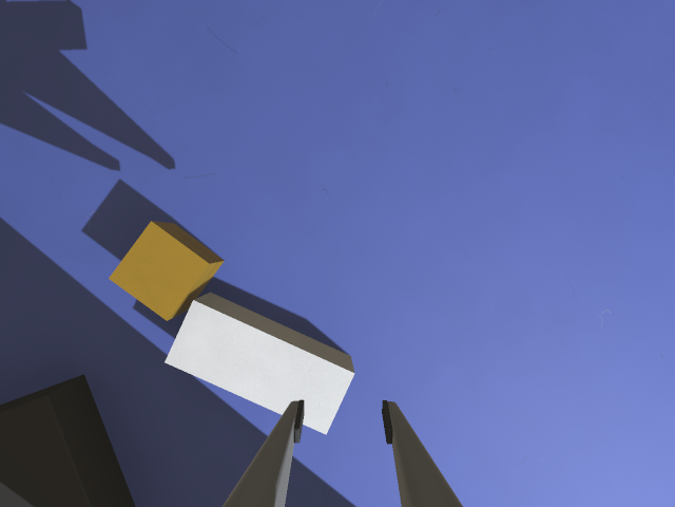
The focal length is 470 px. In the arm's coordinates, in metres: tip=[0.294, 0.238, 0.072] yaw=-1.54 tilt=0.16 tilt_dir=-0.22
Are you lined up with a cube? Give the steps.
Cube: pixel (166, 269)
Where the gripper would land: (334, 327)
Error right in the picture ≈ -0.082 m
Error up in the picture ≈ 0.035 m
Picture right, in the arm's axes = (cos(yaw), sin(yaw)) = (cos(-1.54), sin(-1.54)) = (0.031, -1.000)
Picture up, in the arm's axes = (-sin(yaw), cos(yaw)) = (1.000, 0.031)
Move = error right * picture right + error up * picture up = -0.082 * (0.031, -1.000) + 0.035 * (1.000, 0.031) = (0.032, 0.083) m
Goal = tip + move = (0.294, 0.238) + (0.032, 0.083) = (0.326, 0.321) m
Distance to move = sqrt(0.032^2 + 0.083^2) = 0.089 m
Lined up (within 0.02 m)? 0.089 >= 0.02, so no
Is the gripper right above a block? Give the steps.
Block: pixel (262, 360)
Where the gripper would land: (334, 327)
Error right in the picture ≈ -0.036 m
Error up in the picture ≈ -0.010 m
Picture right, in the arm's axes = (cos(yaw), sin(yaw)) = (cos(-1.54), sin(-1.54)) = (0.031, -1.000)
Picture up, in the arm's axes = (-sin(yaw), cos(yaw)) = (1.000, 0.031)
Move = error right * picture right + error up * picture up = -0.036 * (0.031, -1.000) + (-0.010) * (1.000, 0.031) = (-0.011, 0.036) m
Goal = tip + move = (0.294, 0.238) + (-0.011, 0.036) = (0.283, 0.274) m
Distance to move = sqrt((-0.011)^2 + 0.036^2) = 0.038 m
Lined up (within 0.02 m)? 0.038 >= 0.02, so no
